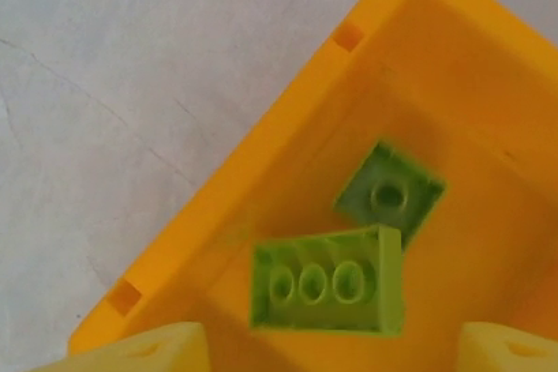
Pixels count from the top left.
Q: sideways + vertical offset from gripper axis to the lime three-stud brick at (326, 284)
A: 0.001 metres to the left, 0.045 metres down.
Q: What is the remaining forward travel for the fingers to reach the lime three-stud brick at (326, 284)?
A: Around 0.071 metres.
